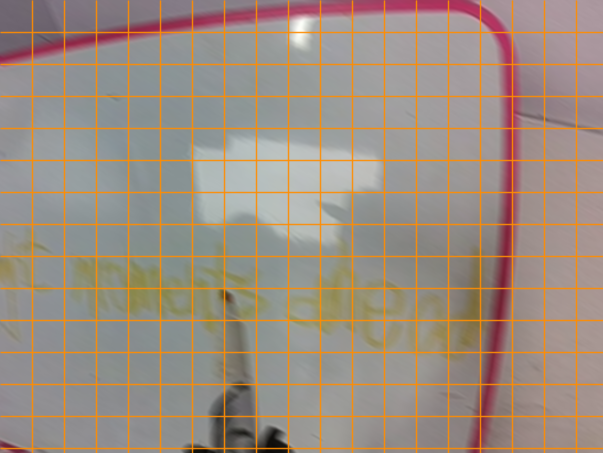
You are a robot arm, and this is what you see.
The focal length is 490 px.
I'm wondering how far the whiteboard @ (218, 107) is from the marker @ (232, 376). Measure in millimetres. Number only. 140
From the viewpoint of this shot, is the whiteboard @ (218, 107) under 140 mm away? no
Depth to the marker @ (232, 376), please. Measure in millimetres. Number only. 112
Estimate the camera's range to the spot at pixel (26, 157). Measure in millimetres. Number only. 243
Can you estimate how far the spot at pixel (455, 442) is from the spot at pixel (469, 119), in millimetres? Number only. 158
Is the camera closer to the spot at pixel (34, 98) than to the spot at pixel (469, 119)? no
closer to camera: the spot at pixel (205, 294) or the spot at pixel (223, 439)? spot at pixel (223, 439)
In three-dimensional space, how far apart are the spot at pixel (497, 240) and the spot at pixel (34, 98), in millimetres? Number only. 248
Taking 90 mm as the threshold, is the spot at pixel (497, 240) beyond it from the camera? yes
